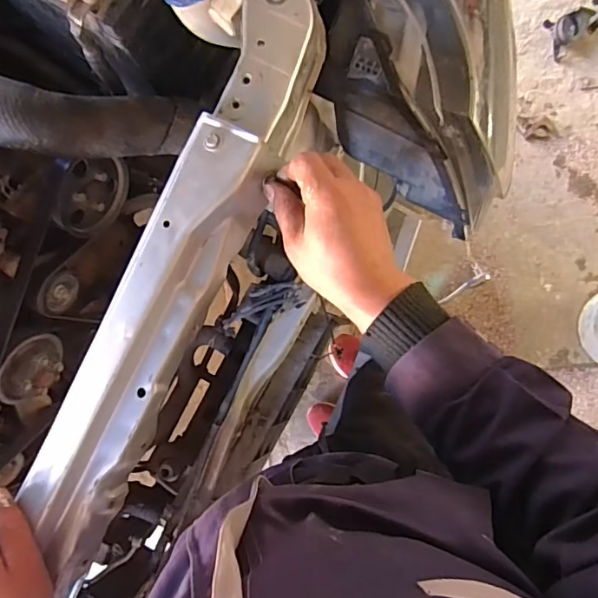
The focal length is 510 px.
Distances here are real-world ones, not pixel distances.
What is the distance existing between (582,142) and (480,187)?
1.13 metres

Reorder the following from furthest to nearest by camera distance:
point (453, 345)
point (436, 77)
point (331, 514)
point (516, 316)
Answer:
point (516, 316) → point (436, 77) → point (453, 345) → point (331, 514)

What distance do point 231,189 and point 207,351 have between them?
2.369ft

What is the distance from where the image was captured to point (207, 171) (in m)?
0.45

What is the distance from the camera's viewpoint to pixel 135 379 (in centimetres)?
44.7

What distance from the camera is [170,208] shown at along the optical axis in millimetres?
451

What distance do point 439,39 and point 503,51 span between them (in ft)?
0.36

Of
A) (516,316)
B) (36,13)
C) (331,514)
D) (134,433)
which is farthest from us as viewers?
(516,316)

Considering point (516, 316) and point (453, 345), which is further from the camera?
point (516, 316)

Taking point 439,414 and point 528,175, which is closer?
point 439,414

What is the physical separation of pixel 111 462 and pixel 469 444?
0.982 feet

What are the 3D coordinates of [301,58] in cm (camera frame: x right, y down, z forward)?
(0.2, -21.3, 46.4)

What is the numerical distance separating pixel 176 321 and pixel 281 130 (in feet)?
0.66

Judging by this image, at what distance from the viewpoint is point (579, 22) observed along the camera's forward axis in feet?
4.72

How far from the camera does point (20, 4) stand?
0.62m

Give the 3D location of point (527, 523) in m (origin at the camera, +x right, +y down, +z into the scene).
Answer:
(0.156, 0.155, 0.346)

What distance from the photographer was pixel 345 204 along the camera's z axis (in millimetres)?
410

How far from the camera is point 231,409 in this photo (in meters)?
0.86

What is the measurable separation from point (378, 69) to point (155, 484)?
92.1cm

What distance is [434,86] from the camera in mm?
498

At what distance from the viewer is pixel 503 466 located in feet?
1.17

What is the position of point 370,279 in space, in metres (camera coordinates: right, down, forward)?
(0.057, -0.015, 0.412)
